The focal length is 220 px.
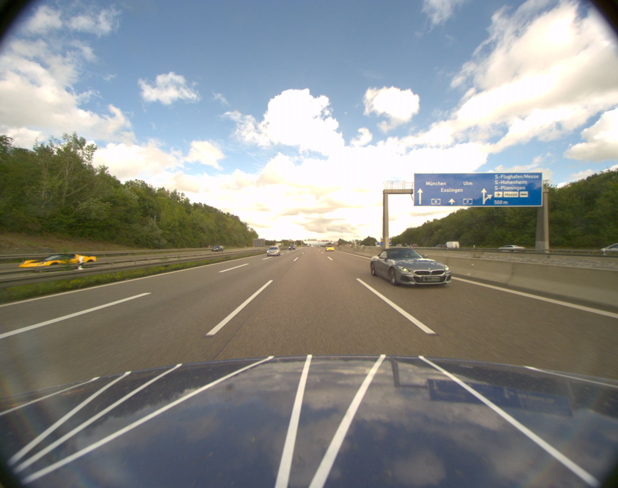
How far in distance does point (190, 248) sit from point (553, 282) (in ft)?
180

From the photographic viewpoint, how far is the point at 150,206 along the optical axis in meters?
48.6

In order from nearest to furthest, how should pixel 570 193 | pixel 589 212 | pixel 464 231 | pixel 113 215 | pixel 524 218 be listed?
pixel 113 215
pixel 589 212
pixel 570 193
pixel 524 218
pixel 464 231

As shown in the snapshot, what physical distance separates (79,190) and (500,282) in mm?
50031

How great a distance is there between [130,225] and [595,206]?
8179cm

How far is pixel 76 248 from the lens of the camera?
87.7 ft

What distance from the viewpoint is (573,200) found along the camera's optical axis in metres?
46.7

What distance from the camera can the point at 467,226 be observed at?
7627 centimetres

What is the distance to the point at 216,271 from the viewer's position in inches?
575

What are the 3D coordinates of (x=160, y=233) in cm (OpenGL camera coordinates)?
(-2868, 250, -4149)

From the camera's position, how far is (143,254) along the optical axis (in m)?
34.9

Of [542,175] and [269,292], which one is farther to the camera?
[542,175]

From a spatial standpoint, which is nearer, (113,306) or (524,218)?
(113,306)

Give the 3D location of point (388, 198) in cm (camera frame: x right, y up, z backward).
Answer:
(934, 568, -2598)

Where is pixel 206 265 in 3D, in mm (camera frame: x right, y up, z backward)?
(-9364, -1725, -19551)

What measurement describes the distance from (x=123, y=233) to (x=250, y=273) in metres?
34.1

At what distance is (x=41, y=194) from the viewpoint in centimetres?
2529

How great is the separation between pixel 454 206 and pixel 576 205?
38.9 meters

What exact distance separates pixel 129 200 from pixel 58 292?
38204 mm

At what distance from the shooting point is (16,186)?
24244 mm

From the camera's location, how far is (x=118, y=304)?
6.69m

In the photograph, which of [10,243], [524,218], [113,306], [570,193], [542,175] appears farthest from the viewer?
[524,218]

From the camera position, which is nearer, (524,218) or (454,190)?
(454,190)
